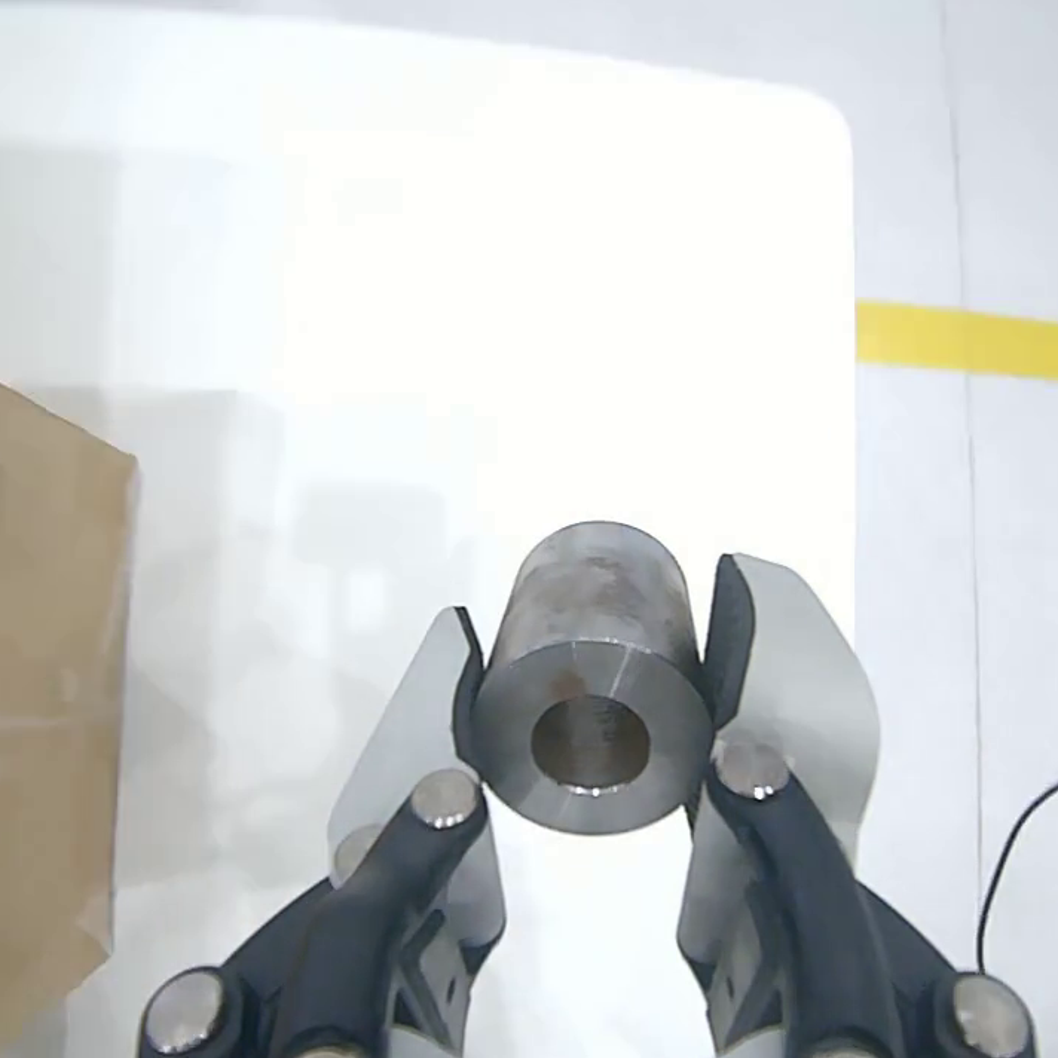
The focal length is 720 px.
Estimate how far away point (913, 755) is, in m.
1.002
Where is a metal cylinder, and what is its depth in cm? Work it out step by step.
Position in the image: (590, 705)
Edges: (477, 699), (698, 660)
Apparent size = √((698 − 477)² + (699 − 660)²) = 224 px
Real size ≈ 3.3 cm
Distance = focal length × real size ÷ apparent size = 720 × 3.3 ÷ 224 = 10.6 cm
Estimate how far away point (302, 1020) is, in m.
0.063
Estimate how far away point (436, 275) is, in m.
0.364
